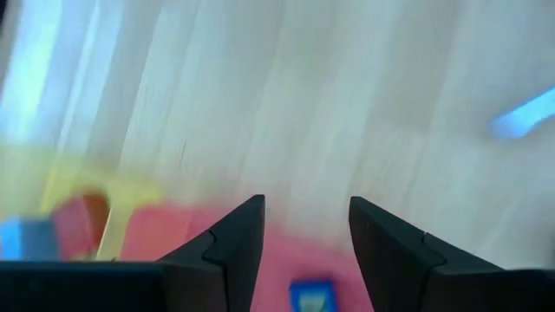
In the tool frame, the blue block at (x=310, y=294) is offset from the fingertips by 0.014 meters to the right, 0.118 meters down and 0.072 meters forward.
